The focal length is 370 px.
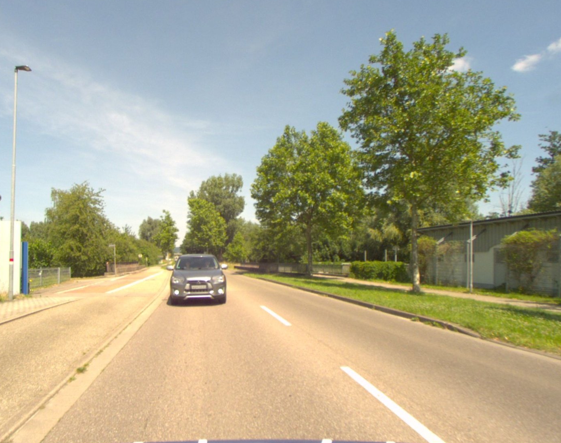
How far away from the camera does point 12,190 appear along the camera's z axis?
36.6 feet

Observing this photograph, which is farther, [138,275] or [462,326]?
[138,275]

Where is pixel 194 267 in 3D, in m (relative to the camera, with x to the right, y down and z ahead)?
(-3.44, 1.78, 13.68)

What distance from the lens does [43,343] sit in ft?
19.8

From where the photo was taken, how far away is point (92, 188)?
34.5 metres

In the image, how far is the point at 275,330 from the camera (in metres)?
8.24

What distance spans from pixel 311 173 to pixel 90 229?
20.4 metres

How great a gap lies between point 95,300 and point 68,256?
20.5 m

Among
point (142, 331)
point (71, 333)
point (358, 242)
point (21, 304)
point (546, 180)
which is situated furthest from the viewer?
point (358, 242)

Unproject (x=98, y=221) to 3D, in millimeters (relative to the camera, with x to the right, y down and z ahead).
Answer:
(-18008, -129, 33211)

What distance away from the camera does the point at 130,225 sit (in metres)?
69.9

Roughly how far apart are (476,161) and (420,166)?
2.48 metres

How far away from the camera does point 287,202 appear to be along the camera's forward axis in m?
31.0

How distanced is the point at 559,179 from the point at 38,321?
48.2 m

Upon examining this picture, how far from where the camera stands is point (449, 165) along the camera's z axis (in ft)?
65.0

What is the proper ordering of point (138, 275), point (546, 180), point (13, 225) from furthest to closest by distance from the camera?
point (546, 180), point (138, 275), point (13, 225)

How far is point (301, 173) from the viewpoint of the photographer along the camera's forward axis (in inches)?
1227

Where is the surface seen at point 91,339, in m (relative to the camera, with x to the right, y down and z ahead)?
(-3.83, 2.35, 6.60)

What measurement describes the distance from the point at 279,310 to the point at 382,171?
9.78m

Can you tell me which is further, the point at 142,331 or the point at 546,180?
the point at 546,180

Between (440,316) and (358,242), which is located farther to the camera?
(358,242)

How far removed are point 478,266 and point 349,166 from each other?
427 inches

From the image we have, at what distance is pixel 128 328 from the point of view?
783cm
